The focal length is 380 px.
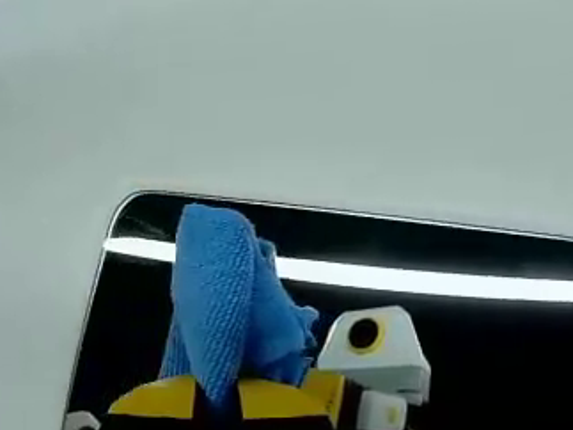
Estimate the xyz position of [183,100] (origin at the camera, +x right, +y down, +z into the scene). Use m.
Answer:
(-0.052, -0.061, 0.185)

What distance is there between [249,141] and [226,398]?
11.3cm

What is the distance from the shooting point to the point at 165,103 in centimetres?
18.7

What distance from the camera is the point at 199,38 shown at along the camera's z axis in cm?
19.9

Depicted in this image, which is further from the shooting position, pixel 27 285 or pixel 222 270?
pixel 27 285

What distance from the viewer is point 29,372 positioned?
15.2cm

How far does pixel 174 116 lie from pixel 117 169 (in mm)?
41

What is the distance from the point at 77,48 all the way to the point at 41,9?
128mm

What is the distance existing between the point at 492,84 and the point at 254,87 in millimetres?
118

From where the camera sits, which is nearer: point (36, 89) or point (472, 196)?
point (472, 196)

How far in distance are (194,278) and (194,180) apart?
70 mm

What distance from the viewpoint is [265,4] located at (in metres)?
0.196

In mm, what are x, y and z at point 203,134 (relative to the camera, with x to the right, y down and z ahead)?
(-39, -39, 174)

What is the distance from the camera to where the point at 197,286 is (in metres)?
0.105

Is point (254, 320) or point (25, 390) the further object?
point (25, 390)

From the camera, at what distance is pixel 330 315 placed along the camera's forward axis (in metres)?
0.130

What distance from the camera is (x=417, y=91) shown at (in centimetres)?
15.7

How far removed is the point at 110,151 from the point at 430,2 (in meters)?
0.198

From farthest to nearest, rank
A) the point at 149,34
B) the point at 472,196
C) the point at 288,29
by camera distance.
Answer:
1. the point at 149,34
2. the point at 288,29
3. the point at 472,196

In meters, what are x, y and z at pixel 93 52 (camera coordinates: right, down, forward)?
(-0.132, -0.118, 0.222)

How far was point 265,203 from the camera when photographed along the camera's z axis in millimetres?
150

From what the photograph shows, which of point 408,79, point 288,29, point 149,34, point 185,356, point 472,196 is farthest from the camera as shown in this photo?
point 149,34

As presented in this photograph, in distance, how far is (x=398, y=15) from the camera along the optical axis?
0.173 m
